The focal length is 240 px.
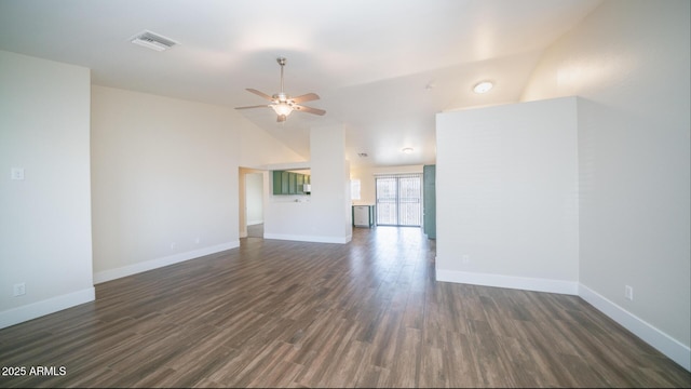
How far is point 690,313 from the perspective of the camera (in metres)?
1.71

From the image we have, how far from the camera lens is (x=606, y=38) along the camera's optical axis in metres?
2.48

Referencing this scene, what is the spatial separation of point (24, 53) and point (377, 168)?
864 cm

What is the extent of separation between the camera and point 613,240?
244 centimetres

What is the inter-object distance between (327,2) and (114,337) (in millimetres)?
3746

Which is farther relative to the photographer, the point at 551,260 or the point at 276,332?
the point at 551,260

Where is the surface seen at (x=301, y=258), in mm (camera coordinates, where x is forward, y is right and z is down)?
(4848, -893, 1312)

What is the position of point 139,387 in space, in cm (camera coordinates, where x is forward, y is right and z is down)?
(163, -141, 132)

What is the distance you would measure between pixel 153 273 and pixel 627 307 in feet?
20.4

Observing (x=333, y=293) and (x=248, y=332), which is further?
(x=333, y=293)

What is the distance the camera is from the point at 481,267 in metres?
3.40

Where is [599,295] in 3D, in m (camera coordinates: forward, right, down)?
(2.61, 2.79, 1.11)

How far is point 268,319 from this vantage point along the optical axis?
2508 mm

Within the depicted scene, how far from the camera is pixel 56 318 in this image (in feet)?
8.63

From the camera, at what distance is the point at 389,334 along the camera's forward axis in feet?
7.25

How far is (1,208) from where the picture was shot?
2.50 meters

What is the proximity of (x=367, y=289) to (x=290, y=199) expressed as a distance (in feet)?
16.7

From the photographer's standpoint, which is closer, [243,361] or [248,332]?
[243,361]

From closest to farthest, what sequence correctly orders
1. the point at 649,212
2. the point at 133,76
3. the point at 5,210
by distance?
the point at 649,212
the point at 5,210
the point at 133,76

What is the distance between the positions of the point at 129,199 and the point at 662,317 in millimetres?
6663

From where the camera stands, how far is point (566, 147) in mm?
3029

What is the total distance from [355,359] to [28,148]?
4123mm

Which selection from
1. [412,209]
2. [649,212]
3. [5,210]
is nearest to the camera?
[649,212]
